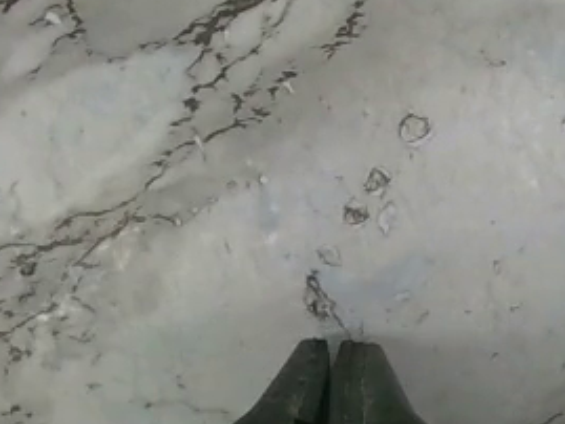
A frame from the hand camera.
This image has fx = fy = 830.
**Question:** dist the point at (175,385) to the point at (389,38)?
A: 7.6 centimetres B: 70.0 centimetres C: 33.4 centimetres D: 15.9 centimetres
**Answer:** A: 7.6 centimetres

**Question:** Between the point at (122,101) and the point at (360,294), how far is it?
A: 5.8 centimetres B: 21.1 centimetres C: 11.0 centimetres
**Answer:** A: 5.8 centimetres

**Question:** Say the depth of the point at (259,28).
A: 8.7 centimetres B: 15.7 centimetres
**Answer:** B: 15.7 centimetres

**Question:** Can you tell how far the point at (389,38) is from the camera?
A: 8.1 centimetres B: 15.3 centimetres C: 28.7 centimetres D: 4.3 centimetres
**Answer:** B: 15.3 centimetres

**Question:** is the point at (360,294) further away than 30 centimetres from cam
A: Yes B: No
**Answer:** B: No

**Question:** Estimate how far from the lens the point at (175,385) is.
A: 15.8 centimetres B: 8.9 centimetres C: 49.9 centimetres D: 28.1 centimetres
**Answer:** A: 15.8 centimetres

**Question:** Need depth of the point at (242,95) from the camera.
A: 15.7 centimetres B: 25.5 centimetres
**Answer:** A: 15.7 centimetres

